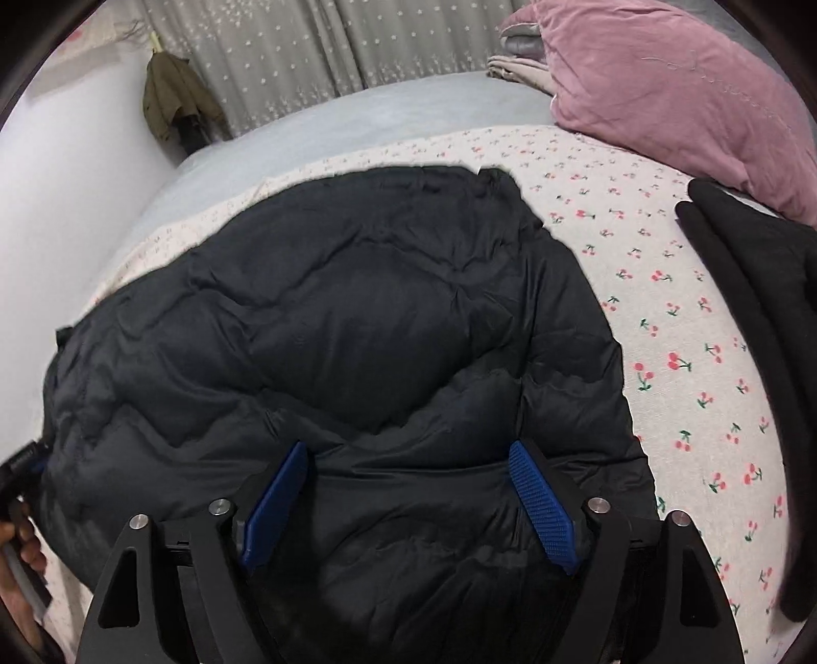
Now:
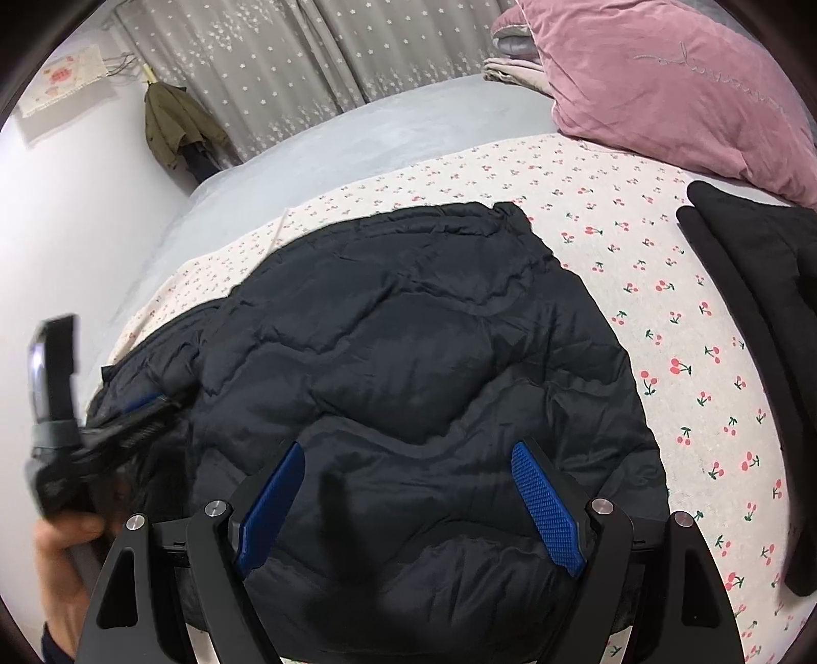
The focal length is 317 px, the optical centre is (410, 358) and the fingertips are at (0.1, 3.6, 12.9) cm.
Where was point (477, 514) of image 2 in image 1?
[434, 516]
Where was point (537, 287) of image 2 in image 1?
[525, 257]
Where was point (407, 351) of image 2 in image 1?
[365, 317]
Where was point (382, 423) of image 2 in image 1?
[331, 405]
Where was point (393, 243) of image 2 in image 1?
[363, 197]
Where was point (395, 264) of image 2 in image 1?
[361, 214]
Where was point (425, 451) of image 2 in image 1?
[379, 442]
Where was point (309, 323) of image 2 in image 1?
[254, 271]
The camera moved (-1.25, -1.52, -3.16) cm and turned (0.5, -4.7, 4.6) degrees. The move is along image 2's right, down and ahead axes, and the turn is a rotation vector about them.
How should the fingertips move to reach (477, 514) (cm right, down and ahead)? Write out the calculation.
In image 1: (434, 516)
Lens distortion: too large to triangulate
Depth ≈ 11.8 cm
Right of the camera ≈ 2.8 cm
Down from the camera ≈ 6.5 cm
From the fingertips = (right, down, depth) − fingertips = (2.8, 6.5, 11.8) − (0.1, 3.6, 12.9) = (2.7, 2.9, -1.1) cm
Is that point where the fingertips would close? no
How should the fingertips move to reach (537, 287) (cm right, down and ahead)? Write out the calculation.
In image 1: (525, 257)
Lens distortion: too large to triangulate
Depth ≈ 16.1 cm
Right of the camera ≈ 7.0 cm
Down from the camera ≈ -3.9 cm
From the fingertips = (right, down, depth) − fingertips = (7.0, -3.9, 16.1) − (0.1, 3.6, 12.9) = (6.9, -7.5, 3.2) cm
Is that point where the fingertips would close? no
